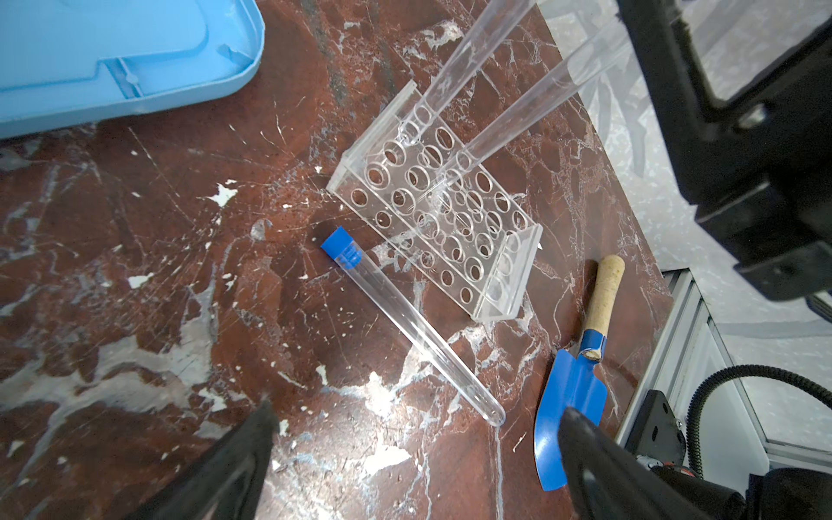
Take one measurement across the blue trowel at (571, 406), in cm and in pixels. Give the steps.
Physical size ≈ 21.0 cm
Edge pixels: (545, 490), (619, 256)
Size in pixels = √((619 - 545)² + (490 - 256)²) = 245 px
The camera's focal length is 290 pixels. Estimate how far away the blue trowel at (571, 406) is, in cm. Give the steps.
Distance from the camera = focal length × physical size / size in pixels = 290 × 21.0 / 245 = 24.9 cm
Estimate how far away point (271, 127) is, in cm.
16.6
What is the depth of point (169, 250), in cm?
13.3
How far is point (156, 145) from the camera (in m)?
0.14
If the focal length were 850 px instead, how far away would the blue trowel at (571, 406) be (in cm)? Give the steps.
Distance from the camera = focal length × physical size / size in pixels = 850 × 21.0 / 245 = 72.9 cm
